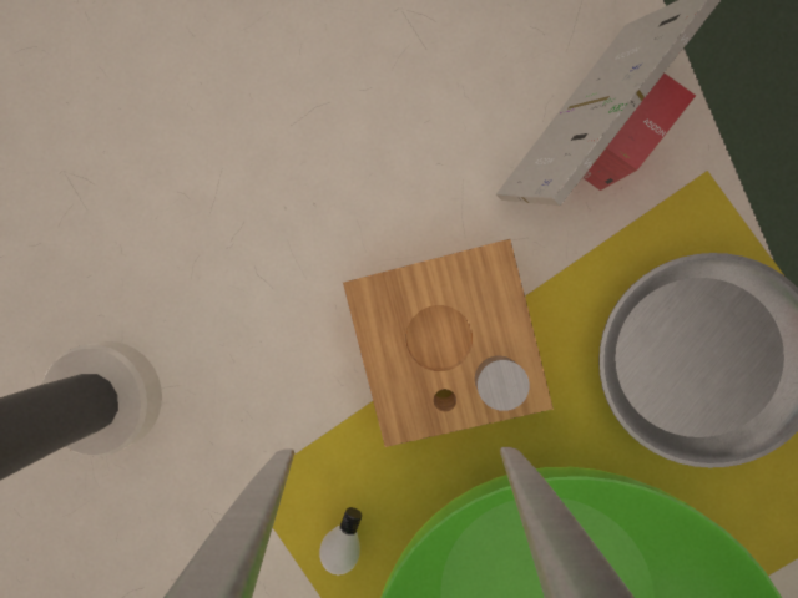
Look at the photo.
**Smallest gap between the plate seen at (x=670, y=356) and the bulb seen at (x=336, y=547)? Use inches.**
About 7.9 in

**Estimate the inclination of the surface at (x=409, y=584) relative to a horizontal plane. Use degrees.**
About 48°

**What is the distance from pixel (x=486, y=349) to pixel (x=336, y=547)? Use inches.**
About 7.3 in

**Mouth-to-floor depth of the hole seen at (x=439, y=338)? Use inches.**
About 0.4 in

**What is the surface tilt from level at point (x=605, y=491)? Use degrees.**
About 44°

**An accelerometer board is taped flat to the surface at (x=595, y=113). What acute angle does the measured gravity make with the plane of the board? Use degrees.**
About 24°

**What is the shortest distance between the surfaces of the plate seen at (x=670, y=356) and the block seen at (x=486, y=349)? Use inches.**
About 1.6 in

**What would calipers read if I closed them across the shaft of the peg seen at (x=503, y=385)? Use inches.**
About 1.3 in

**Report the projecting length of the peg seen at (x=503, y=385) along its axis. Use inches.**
About 0.7 in

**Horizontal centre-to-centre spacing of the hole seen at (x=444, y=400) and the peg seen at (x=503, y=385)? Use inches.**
About 1.6 in

